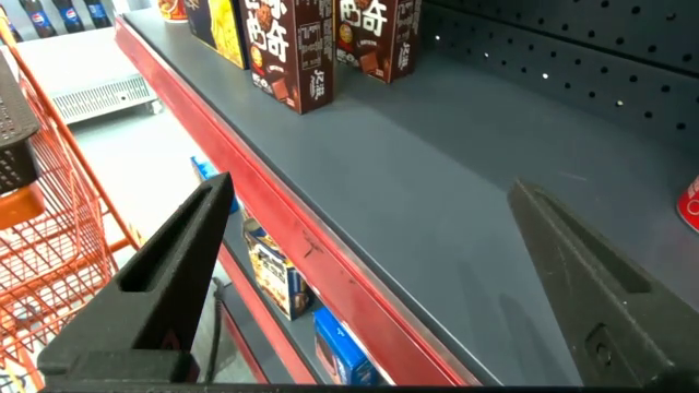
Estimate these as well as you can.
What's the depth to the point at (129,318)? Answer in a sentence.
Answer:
The point at (129,318) sits 2.7 in from the camera.
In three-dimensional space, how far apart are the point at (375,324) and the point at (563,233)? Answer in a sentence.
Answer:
The Euclidean distance from the point at (375,324) to the point at (563,233) measures 5.7 in.
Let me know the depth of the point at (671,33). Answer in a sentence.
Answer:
Seen from the camera, the point at (671,33) lies at a depth of 10.9 in.
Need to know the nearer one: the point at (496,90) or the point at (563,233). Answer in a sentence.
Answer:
Out of the point at (496,90) and the point at (563,233), closest to the camera is the point at (563,233).
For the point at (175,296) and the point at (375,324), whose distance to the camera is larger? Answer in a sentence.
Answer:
Depth comparison of the point at (175,296) and the point at (375,324): the farther is the point at (375,324).
